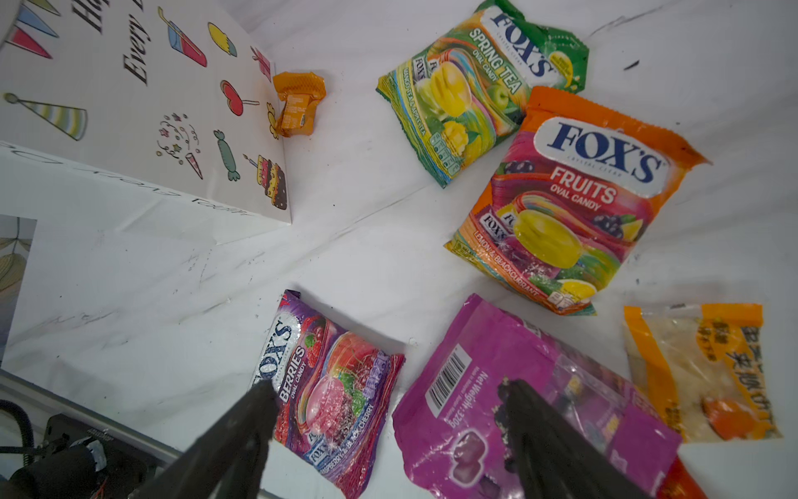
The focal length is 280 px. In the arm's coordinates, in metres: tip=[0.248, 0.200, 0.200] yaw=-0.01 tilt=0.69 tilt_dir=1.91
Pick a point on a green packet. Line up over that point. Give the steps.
Green packet: pixel (455, 94)
Where the gripper would land: (443, 330)
Offset right in the picture ≈ 0.021 m
Offset up in the picture ≈ 0.209 m
Picture right, in the arm's axes = (cos(yaw), sin(yaw)) = (cos(-0.01), sin(-0.01)) = (1.000, -0.010)
Picture up, in the arm's axes = (-sin(yaw), cos(yaw)) = (0.010, 1.000)
Move = offset right * picture right + offset up * picture up = 0.021 * (1.000, -0.010) + 0.209 * (0.010, 1.000) = (0.023, 0.209) m
New position = tip + move = (0.248, 0.200) + (0.023, 0.209) = (0.271, 0.409) m
Length of the move = sqrt(0.023^2 + 0.209^2) = 0.210 m
Lined up to begin with (within 0.02 m)? 0.210 >= 0.02, so no
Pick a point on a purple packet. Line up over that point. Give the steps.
Purple packet: pixel (450, 418)
Where the gripper would land: (443, 330)
Offset right in the picture ≈ 0.010 m
Offset up in the picture ≈ -0.048 m
Picture right, in the arm's axes = (cos(yaw), sin(yaw)) = (cos(-0.01), sin(-0.01)) = (1.000, -0.010)
Picture up, in the arm's axes = (-sin(yaw), cos(yaw)) = (0.010, 1.000)
Move = offset right * picture right + offset up * picture up = 0.010 * (1.000, -0.010) + (-0.048) * (0.010, 1.000) = (0.010, -0.048) m
New position = tip + move = (0.248, 0.200) + (0.010, -0.048) = (0.258, 0.152) m
Length of the move = sqrt(0.010^2 + (-0.048)^2) = 0.049 m
Lined up to begin with (within 0.02 m)? 0.049 >= 0.02, so no
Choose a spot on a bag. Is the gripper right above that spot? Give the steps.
Bag: pixel (591, 170)
Where the gripper would land: (443, 330)
Offset right in the picture ≈ 0.121 m
Offset up in the picture ≈ 0.120 m
Picture right, in the arm's axes = (cos(yaw), sin(yaw)) = (cos(-0.01), sin(-0.01)) = (1.000, -0.010)
Picture up, in the arm's axes = (-sin(yaw), cos(yaw)) = (0.010, 1.000)
Move = offset right * picture right + offset up * picture up = 0.121 * (1.000, -0.010) + 0.120 * (0.010, 1.000) = (0.122, 0.119) m
New position = tip + move = (0.248, 0.200) + (0.122, 0.119) = (0.370, 0.319) m
Length of the move = sqrt(0.122^2 + 0.119^2) = 0.170 m
Lined up (within 0.02 m)? 0.170 >= 0.02, so no
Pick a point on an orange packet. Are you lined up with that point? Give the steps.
Orange packet: pixel (300, 89)
Where the gripper would land: (443, 330)
Offset right in the picture ≈ -0.157 m
Offset up in the picture ≈ 0.253 m
Picture right, in the arm's axes = (cos(yaw), sin(yaw)) = (cos(-0.01), sin(-0.01)) = (1.000, -0.010)
Picture up, in the arm's axes = (-sin(yaw), cos(yaw)) = (0.010, 1.000)
Move = offset right * picture right + offset up * picture up = -0.157 * (1.000, -0.010) + 0.253 * (0.010, 1.000) = (-0.154, 0.255) m
New position = tip + move = (0.248, 0.200) + (-0.154, 0.255) = (0.094, 0.455) m
Length of the move = sqrt((-0.154)^2 + 0.255^2) = 0.298 m
Lined up (within 0.02 m)? 0.298 >= 0.02, so no
